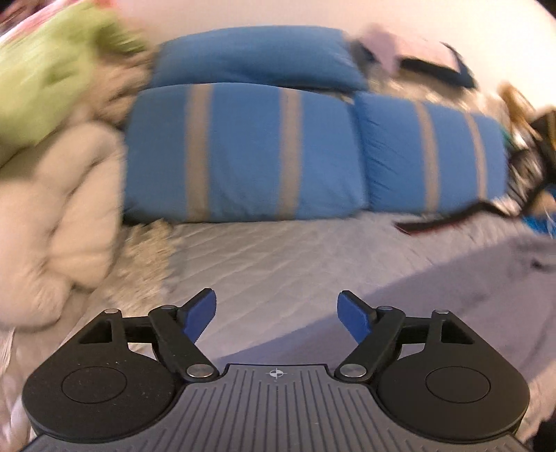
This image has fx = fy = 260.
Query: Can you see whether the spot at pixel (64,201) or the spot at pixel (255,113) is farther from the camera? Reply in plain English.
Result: That would be the spot at pixel (255,113).
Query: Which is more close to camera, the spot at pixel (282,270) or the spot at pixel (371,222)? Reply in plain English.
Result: The spot at pixel (282,270) is nearer the lens.
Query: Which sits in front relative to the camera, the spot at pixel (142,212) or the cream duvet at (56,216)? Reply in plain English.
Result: Looks like the cream duvet at (56,216).
